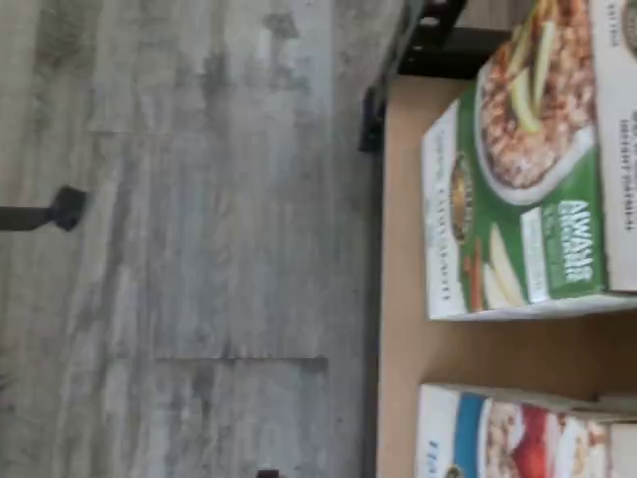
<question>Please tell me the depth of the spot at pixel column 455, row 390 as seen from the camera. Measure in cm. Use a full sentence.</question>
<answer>Measured from the camera, the spot at pixel column 455, row 390 is 32.6cm away.</answer>
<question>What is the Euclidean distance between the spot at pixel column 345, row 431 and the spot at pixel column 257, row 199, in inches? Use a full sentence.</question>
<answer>From the spot at pixel column 345, row 431 to the spot at pixel column 257, row 199 it is 7.7in.</answer>
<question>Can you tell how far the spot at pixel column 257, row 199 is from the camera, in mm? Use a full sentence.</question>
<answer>Relative to the camera, the spot at pixel column 257, row 199 sits at a depth of 487mm.</answer>
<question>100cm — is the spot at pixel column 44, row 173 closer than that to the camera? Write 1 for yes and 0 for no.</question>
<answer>1</answer>
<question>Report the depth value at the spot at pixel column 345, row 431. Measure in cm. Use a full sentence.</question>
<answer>The camera is separated from the spot at pixel column 345, row 431 by 46.0cm.</answer>
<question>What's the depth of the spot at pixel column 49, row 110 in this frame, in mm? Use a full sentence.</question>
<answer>The distance from the camera to the spot at pixel column 49, row 110 is 489mm.</answer>
